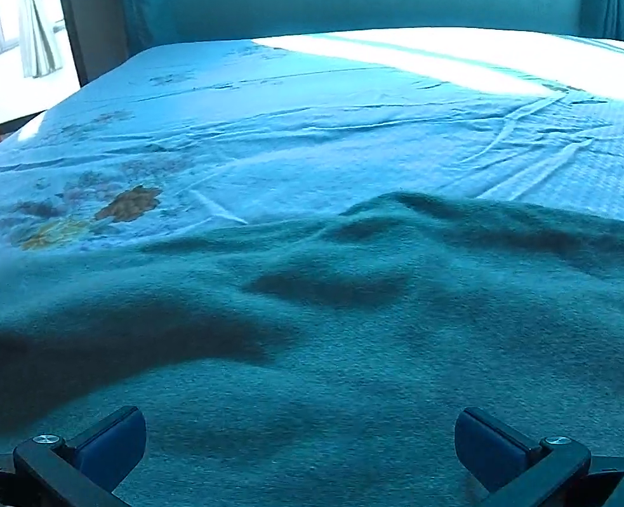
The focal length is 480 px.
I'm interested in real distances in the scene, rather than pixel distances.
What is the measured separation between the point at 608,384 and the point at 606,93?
0.568 m

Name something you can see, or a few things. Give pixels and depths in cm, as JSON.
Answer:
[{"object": "grey-green fleece pants", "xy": [302, 340], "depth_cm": 20.5}, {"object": "pale blue bedsheet", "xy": [365, 111], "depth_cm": 50.4}]

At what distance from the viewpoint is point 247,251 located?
0.266 m

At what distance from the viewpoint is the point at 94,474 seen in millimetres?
96

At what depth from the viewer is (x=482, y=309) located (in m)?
0.206

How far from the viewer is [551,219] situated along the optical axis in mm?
257

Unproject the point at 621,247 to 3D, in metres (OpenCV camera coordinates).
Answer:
(0.182, -0.008, 0.238)

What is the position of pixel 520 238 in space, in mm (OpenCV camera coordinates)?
(118, -10, 252)

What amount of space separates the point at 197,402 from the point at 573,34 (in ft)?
6.341

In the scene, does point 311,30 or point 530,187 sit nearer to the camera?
point 530,187

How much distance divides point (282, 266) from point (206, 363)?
72mm

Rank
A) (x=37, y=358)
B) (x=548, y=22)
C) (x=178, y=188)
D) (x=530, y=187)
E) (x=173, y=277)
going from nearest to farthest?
(x=37, y=358)
(x=173, y=277)
(x=530, y=187)
(x=178, y=188)
(x=548, y=22)

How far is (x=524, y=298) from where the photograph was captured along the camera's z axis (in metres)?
0.208

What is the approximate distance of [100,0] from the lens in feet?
4.899

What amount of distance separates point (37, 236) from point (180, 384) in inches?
10.66

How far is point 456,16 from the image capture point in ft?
4.942

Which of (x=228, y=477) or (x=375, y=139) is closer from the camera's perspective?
(x=228, y=477)

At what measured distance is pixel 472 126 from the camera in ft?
1.462
